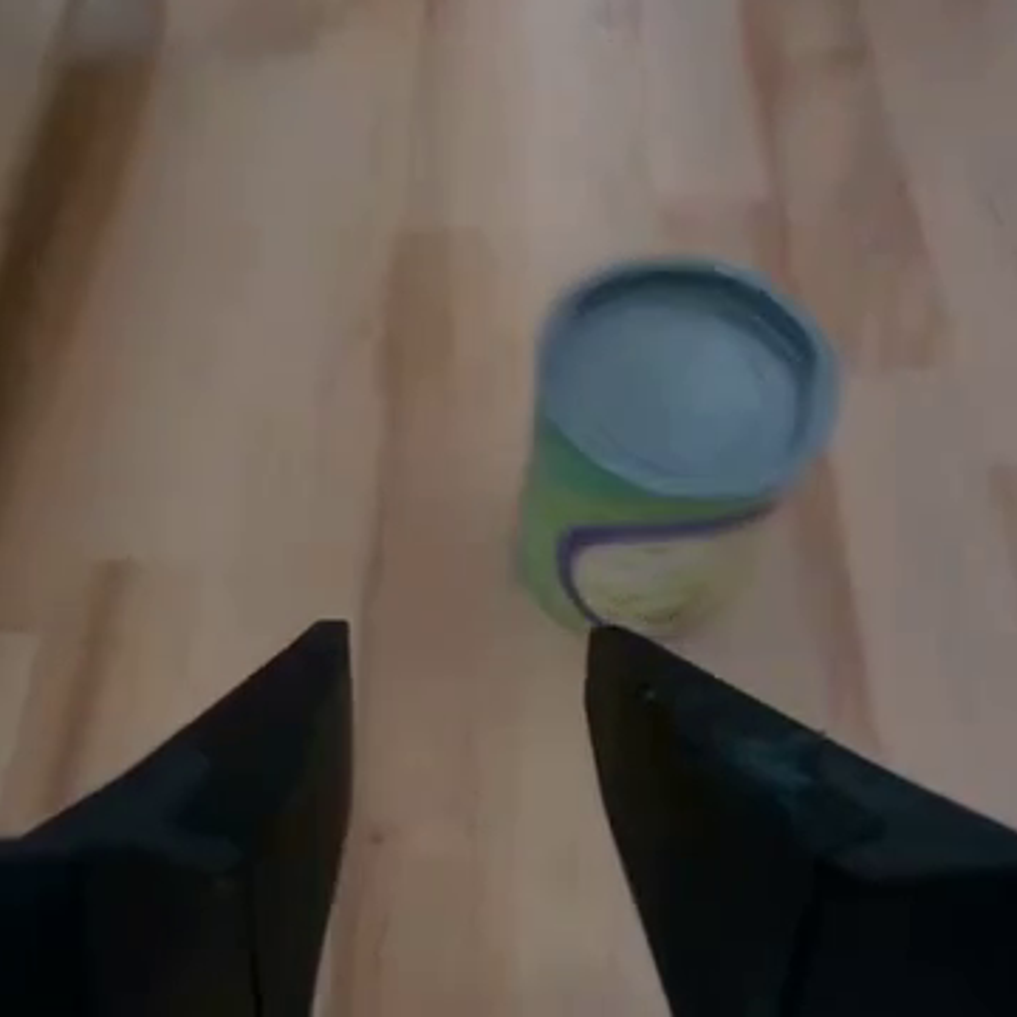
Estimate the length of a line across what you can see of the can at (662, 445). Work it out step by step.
Actual size ≈ 5.7 cm
Endpoints: (535, 431), (810, 462)
Apparent size = √((810 - 535)² + (462 - 431)²) = 277 px
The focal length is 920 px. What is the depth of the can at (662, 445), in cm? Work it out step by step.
Distance from the camera = focal length · actual size / apparent size = 920 · 5.7 / 277 = 18.9 cm
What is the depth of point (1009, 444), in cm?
28.1
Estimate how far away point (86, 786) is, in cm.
24.7
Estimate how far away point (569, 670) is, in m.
0.255
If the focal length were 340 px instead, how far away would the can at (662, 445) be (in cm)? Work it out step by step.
Distance from the camera = focal length · actual size / apparent size = 340 · 5.7 / 277 = 7.0 cm
